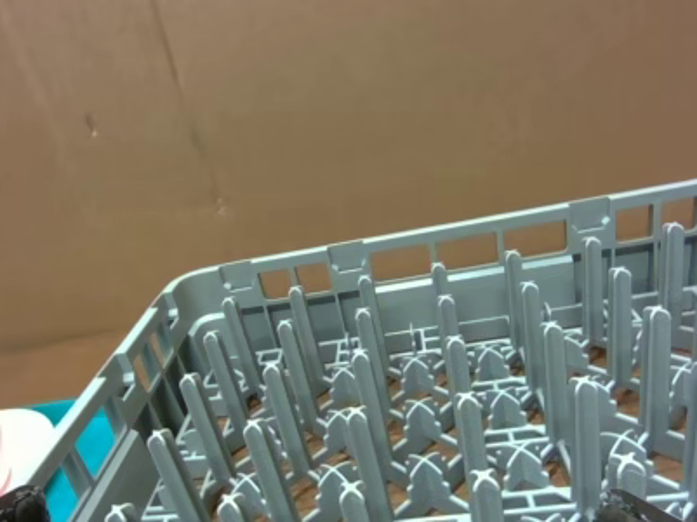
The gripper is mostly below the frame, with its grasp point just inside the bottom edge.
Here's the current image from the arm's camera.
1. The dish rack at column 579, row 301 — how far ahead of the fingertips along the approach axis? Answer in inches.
13.3 in
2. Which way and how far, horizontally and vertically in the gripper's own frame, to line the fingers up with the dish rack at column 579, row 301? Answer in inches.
Right: 8.1 in, down: 4.2 in
